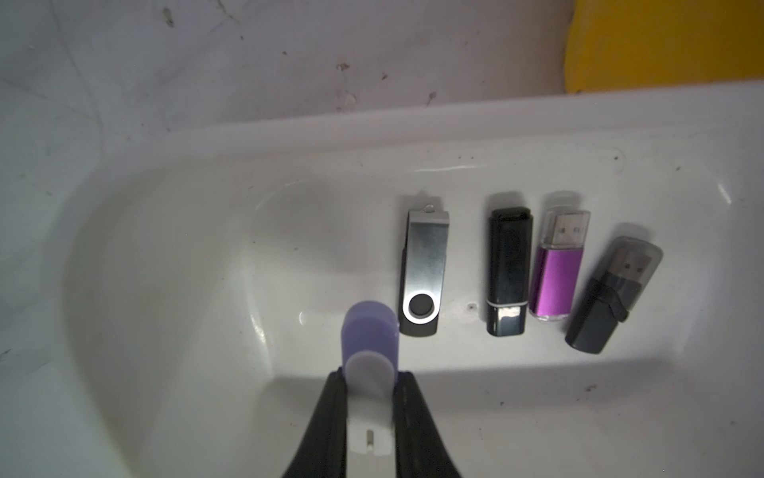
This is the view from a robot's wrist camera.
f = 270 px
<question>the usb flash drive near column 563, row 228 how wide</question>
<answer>18 millimetres.</answer>
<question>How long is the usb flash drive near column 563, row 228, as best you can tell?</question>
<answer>50 millimetres.</answer>
